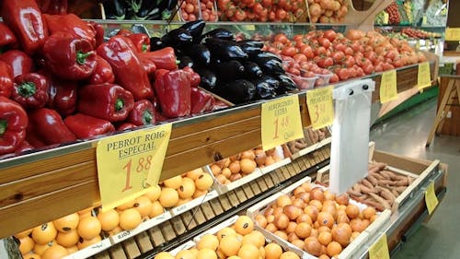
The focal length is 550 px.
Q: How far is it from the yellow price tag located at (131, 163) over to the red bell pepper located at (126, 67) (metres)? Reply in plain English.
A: The real-world distance between the yellow price tag located at (131, 163) and the red bell pepper located at (126, 67) is approximately 0.28 m.
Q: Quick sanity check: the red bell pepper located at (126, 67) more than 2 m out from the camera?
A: No.
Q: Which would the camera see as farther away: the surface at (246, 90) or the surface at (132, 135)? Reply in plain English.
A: Of the surface at (246, 90) and the surface at (132, 135), the one sitting further away is the surface at (246, 90).
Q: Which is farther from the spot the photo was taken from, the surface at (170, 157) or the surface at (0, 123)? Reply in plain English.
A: Looking at the surface at (170, 157) and the surface at (0, 123), the one further back is the surface at (170, 157).
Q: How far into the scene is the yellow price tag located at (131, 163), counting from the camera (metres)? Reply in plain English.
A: Looking through the camera, the yellow price tag located at (131, 163) is about 1.25 m away.
